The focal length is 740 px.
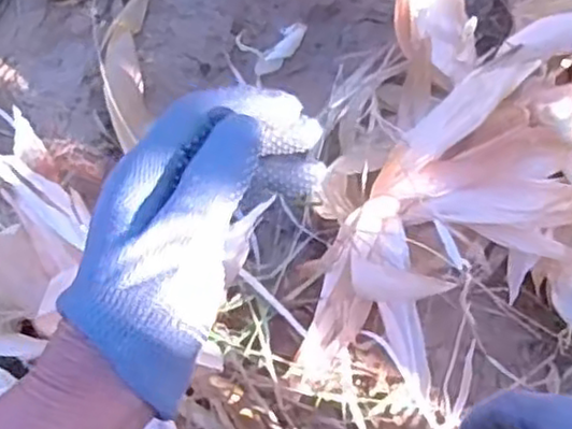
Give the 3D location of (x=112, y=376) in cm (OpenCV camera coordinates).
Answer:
(-6.2, 5.8, 28.0)

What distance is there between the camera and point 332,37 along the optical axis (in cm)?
88.4

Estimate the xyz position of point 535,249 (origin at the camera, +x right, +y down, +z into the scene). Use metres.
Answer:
(0.232, 0.033, 0.679)

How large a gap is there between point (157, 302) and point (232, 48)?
0.644 metres

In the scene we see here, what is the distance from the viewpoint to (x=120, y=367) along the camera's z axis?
27.9 cm

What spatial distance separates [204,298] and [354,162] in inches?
17.38

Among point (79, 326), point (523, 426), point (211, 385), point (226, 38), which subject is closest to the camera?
point (79, 326)

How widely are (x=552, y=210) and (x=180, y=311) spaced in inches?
18.21

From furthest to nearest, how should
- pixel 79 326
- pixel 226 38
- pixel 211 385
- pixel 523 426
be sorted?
pixel 226 38 → pixel 211 385 → pixel 523 426 → pixel 79 326

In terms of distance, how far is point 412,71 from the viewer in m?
0.733

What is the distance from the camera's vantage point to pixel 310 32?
88.3 cm

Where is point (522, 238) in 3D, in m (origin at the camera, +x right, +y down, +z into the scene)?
(0.221, 0.022, 0.686)

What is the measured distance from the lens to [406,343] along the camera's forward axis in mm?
689

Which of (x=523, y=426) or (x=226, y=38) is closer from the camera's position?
(x=523, y=426)

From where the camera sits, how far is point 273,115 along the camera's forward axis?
1.041ft

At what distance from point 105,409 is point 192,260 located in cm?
6.1

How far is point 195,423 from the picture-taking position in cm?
65.0

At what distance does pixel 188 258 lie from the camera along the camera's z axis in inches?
10.99

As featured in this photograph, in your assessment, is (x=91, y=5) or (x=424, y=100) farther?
(x=91, y=5)

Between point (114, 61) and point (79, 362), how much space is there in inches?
23.59

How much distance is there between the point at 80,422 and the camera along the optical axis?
279 mm

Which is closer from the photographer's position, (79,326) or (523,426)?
(79,326)

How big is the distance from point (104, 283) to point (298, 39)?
64.3 cm
